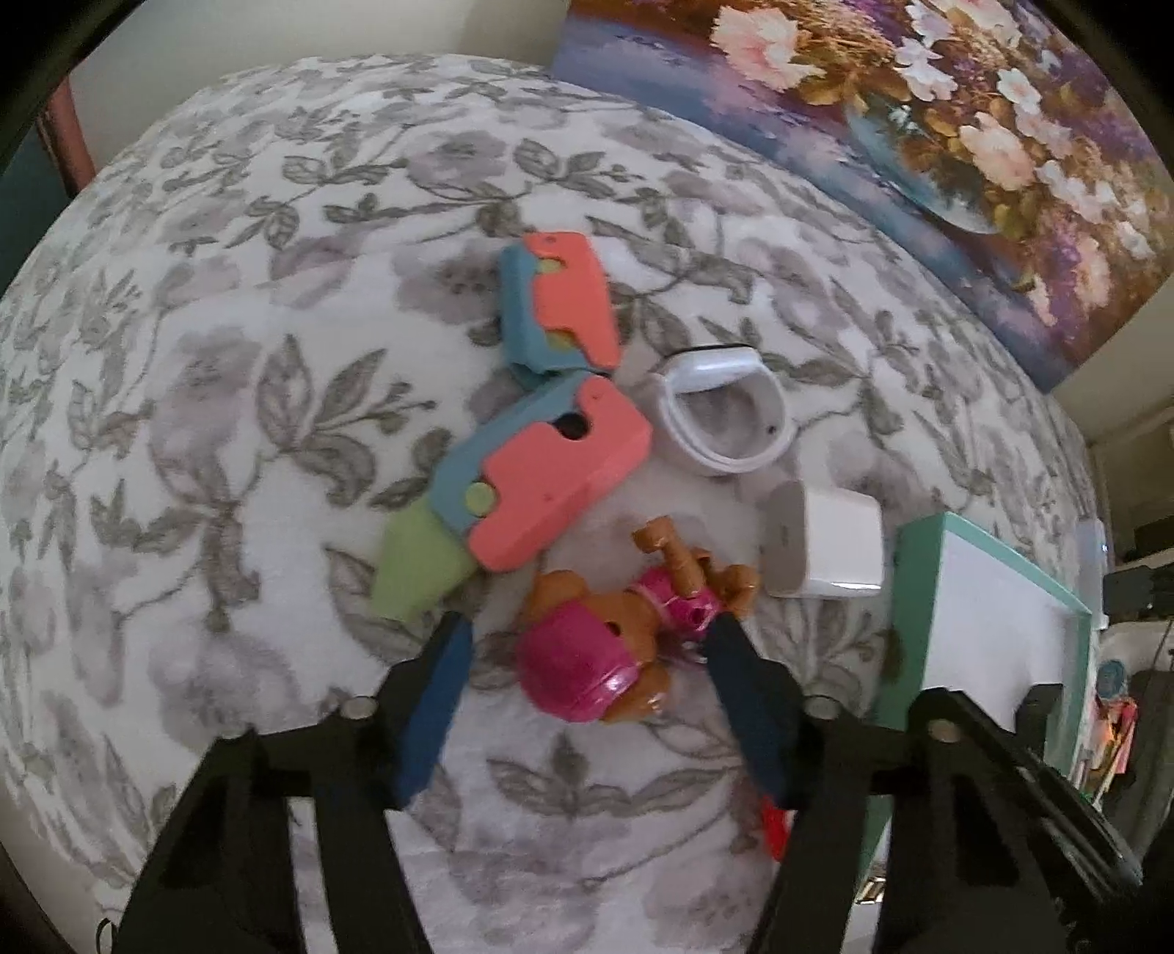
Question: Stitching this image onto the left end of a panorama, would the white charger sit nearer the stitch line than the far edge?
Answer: Yes

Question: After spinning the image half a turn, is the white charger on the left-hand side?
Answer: Yes

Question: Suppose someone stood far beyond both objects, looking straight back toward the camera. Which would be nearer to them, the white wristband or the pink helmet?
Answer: The white wristband

